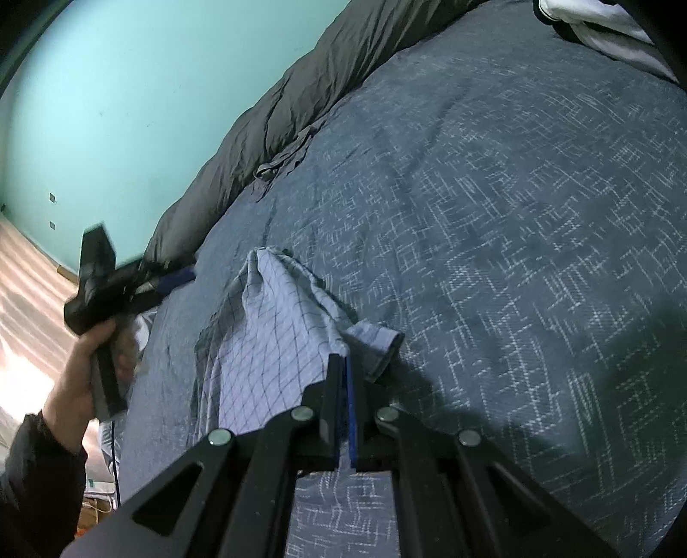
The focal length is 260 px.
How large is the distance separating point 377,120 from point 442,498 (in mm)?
411

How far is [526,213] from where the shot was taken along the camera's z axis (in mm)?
113

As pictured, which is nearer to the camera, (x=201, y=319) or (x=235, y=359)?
(x=235, y=359)

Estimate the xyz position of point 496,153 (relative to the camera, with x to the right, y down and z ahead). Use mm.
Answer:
(107, -99, 143)

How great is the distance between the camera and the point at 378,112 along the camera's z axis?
343mm

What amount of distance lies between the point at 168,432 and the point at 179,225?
2.672 feet

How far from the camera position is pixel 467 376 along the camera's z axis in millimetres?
105

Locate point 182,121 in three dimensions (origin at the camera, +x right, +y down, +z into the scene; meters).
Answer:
(-0.698, -0.755, 0.803)

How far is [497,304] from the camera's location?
0.358 ft

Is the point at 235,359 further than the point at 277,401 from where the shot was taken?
Yes

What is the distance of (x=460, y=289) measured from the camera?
0.420 feet

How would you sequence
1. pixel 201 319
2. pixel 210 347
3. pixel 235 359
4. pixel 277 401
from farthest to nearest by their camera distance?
pixel 201 319, pixel 210 347, pixel 235 359, pixel 277 401

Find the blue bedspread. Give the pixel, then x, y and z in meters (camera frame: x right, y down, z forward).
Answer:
(515, 257), at (0.085, -0.019, 0.110)

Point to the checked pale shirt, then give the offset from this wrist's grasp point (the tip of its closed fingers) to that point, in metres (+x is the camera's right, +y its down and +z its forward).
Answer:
[275,343], offset (-0.055, 0.002, 0.072)

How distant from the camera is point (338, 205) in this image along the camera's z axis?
0.871ft

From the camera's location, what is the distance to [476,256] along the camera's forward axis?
129mm

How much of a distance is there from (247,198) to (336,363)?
27.91 inches

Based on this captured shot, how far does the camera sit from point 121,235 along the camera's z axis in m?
1.187

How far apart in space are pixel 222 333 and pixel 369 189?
225 mm
